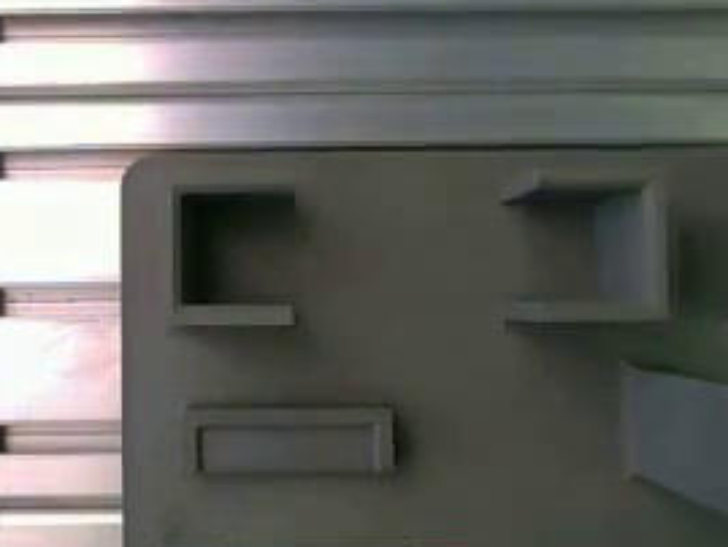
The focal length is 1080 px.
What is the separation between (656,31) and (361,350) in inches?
5.06

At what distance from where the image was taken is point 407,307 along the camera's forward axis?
12.16 inches

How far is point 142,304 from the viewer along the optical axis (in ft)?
0.988

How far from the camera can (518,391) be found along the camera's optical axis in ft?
1.023

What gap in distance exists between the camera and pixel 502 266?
0.312 m

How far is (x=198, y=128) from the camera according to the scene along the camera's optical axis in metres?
0.310

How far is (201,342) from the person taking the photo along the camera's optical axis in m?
0.302

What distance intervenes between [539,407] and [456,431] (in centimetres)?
2.5

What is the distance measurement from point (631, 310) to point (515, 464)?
6.2cm

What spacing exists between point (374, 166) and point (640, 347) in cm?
9.1

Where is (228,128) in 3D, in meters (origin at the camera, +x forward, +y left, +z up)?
(0.311, 0.040, 0.042)

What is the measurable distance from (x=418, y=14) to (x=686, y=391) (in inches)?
5.11

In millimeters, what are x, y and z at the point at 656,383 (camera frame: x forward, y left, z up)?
(295, -77, -29)

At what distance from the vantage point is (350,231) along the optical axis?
0.308m

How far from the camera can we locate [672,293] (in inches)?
12.51

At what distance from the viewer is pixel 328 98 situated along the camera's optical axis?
12.37 inches

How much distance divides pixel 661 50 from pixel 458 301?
9.6 cm

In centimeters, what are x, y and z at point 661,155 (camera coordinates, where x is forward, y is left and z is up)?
(32.0, -8.5, 3.4)
